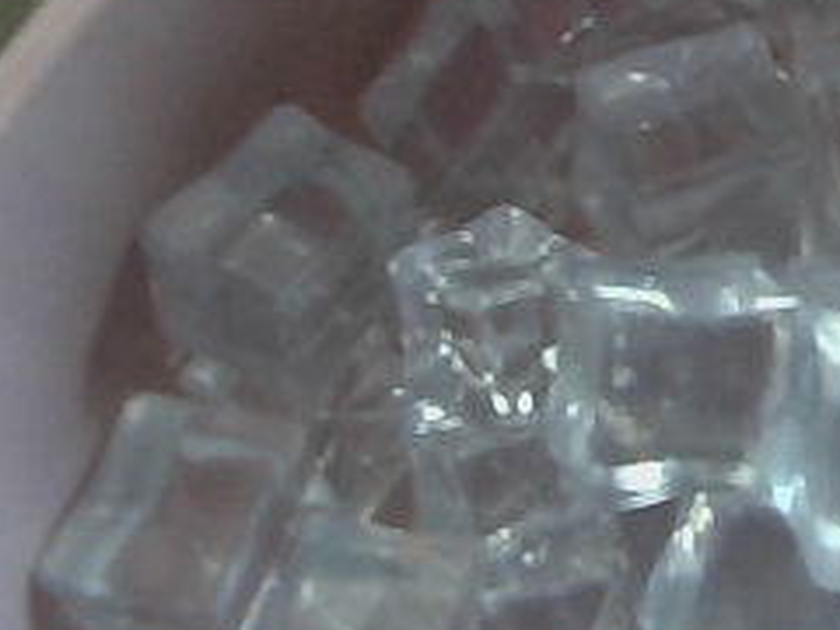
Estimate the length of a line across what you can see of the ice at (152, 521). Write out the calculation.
Physical size ~ 2.1 cm
Edge pixels: (81, 493), (263, 566)
Apparent size = sqrt((263 - 81)**2 + (566 - 493)**2) = 196 px
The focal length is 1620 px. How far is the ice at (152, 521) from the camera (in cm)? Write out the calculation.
Depth = focal length * physical size / apparent size = 1620 * 2.1 / 196 = 17.4 cm
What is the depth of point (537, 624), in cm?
17.8
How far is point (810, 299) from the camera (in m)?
0.174
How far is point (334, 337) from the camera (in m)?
0.181
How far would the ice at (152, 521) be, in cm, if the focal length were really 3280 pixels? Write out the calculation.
Depth = focal length * physical size / apparent size = 3280 * 2.1 / 196 = 35.1 cm
